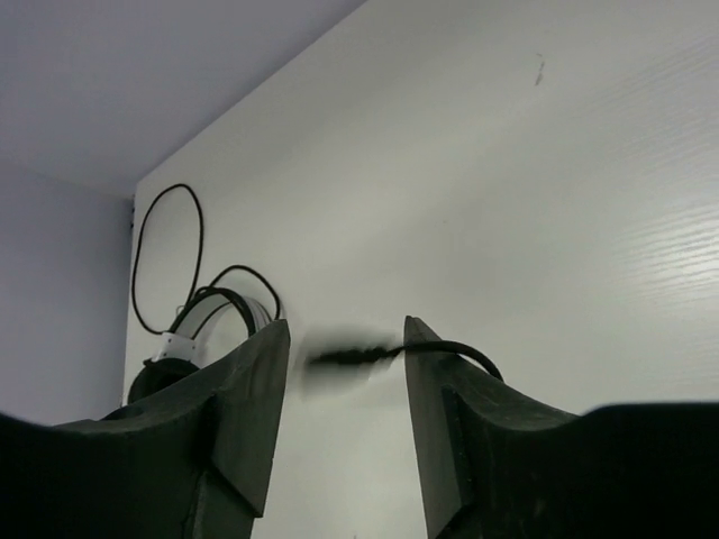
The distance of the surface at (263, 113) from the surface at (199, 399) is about 20.7 inches.
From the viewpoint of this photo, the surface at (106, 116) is 23.9 inches away.
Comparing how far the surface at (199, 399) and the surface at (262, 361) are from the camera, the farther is the surface at (262, 361).
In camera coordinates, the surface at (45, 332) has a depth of 25.8 inches.
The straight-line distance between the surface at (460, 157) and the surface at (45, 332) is 25.7 inches.
